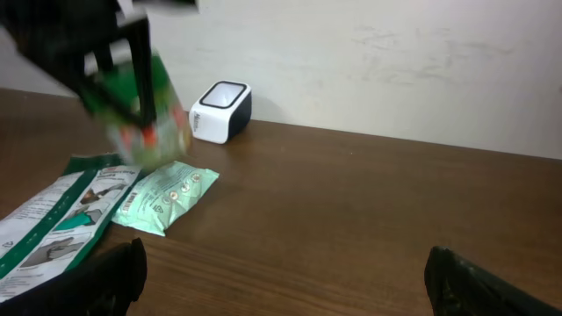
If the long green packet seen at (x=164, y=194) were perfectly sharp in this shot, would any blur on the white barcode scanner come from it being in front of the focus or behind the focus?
behind the focus
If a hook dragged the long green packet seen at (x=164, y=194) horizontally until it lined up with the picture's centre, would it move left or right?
right
